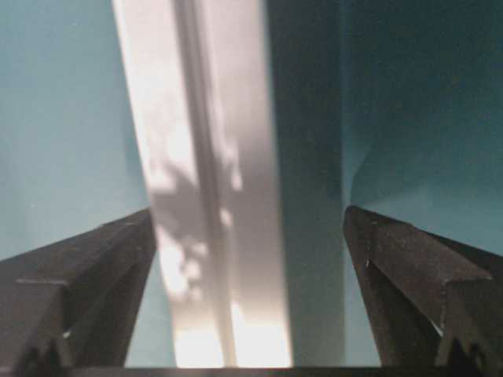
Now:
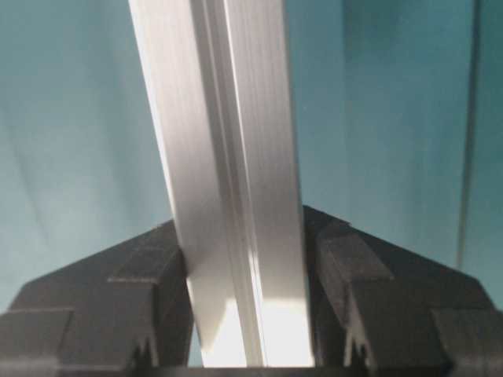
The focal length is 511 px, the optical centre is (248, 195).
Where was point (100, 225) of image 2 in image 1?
out of view
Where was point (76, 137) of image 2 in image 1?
out of view
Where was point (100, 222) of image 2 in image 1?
out of view
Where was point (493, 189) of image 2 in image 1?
out of view
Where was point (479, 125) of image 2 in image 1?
out of view
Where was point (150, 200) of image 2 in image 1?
out of view
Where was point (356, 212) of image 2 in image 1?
out of view
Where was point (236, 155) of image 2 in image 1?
moved
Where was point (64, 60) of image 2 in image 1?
out of view
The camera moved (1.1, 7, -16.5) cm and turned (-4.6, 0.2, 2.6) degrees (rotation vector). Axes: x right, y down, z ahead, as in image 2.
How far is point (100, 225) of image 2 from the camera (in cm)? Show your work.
Match in image 1: out of view, so can't triangulate
Estimated depth ≈ 39.1 cm
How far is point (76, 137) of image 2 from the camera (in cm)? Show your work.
Match in image 1: out of view, so can't triangulate
Estimated depth ≈ 36.3 cm
